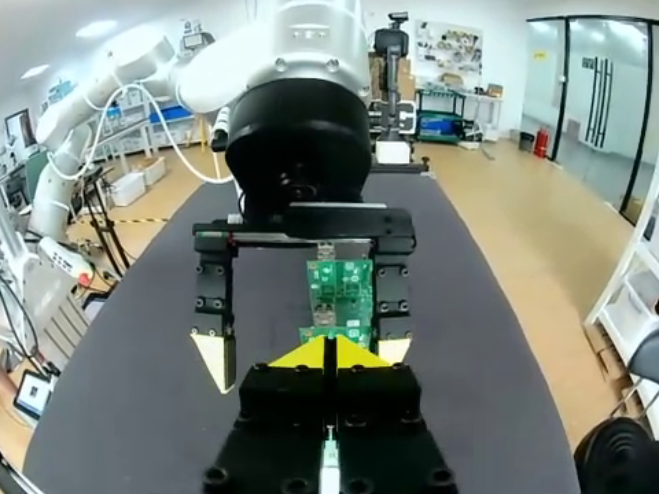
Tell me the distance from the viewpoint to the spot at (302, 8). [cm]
roughly 15.5 centimetres
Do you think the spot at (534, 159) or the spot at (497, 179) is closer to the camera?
the spot at (497, 179)
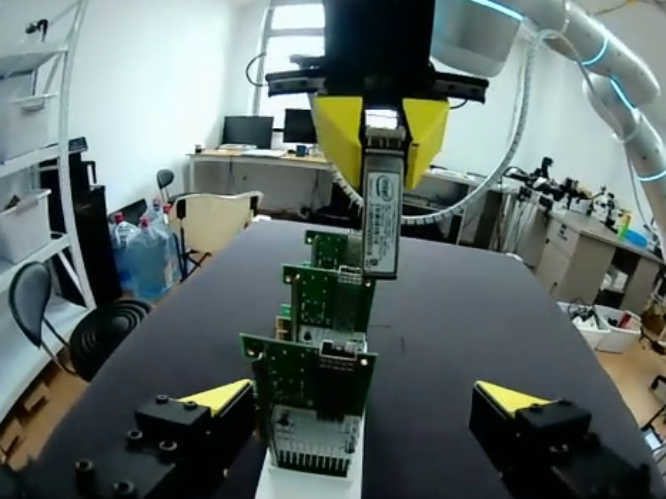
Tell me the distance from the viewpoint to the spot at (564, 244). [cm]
roughly 155.0 centimetres
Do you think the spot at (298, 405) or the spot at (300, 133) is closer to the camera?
the spot at (298, 405)
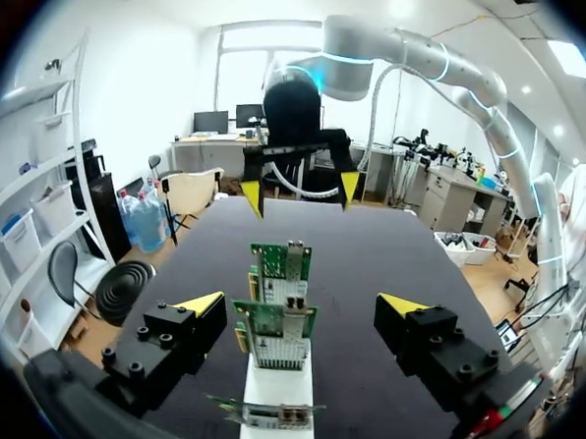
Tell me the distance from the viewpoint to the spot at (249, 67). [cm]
roughly 243.5 centimetres
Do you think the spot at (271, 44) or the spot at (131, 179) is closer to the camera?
the spot at (131, 179)
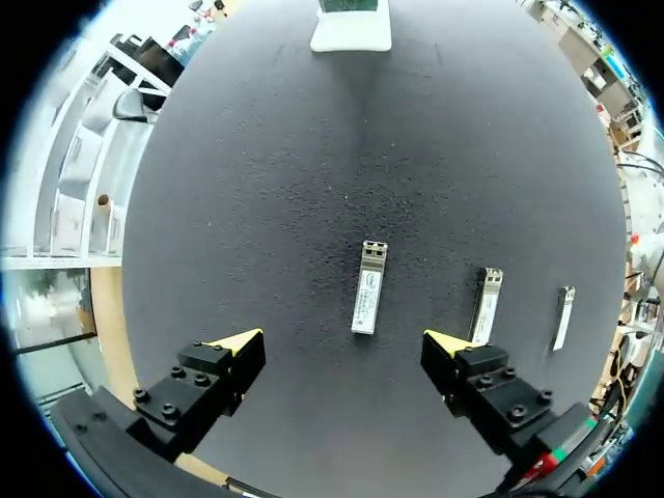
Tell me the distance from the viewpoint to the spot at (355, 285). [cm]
roughly 13.3 centimetres
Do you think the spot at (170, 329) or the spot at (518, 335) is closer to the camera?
the spot at (518, 335)
